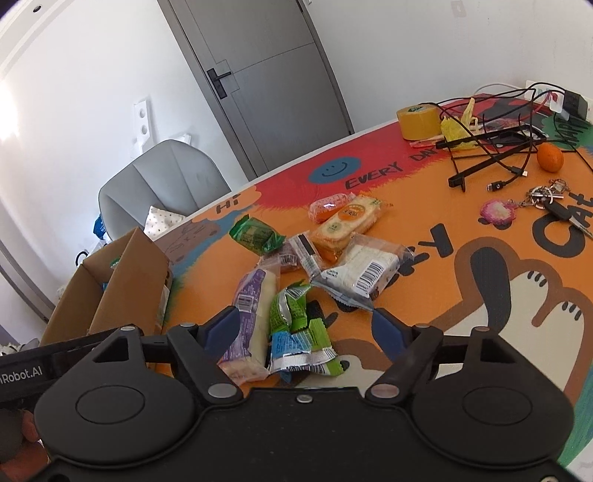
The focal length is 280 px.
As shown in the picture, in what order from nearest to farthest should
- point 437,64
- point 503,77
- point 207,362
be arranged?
point 207,362, point 503,77, point 437,64

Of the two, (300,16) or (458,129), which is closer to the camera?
(458,129)

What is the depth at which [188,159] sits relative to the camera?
3.001 ft

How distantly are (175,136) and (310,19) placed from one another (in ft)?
4.087

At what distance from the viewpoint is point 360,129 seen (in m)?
1.800

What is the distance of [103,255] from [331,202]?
0.360 m

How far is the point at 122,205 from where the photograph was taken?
0.814 m

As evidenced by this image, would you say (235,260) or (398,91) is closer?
(235,260)

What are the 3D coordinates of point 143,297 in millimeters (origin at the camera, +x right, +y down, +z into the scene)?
(-195, 63, 290)

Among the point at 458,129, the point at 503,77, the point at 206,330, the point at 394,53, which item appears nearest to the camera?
the point at 206,330

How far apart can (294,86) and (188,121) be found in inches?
30.27

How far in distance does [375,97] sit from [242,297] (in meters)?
1.450

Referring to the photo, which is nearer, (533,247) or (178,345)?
(178,345)

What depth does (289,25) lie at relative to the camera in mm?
1441

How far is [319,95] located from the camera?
176.7 centimetres

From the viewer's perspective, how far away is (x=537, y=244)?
19.8 cm

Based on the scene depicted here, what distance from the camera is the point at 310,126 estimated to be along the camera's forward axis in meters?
1.884

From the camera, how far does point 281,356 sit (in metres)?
0.197

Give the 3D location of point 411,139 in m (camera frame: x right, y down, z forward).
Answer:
(0.192, -0.189, 0.447)

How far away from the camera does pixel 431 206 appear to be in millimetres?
301

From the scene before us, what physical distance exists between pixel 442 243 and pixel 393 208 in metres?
0.090

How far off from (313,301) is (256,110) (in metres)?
1.791

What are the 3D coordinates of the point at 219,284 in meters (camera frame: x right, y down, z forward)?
(-0.109, 0.051, 0.342)
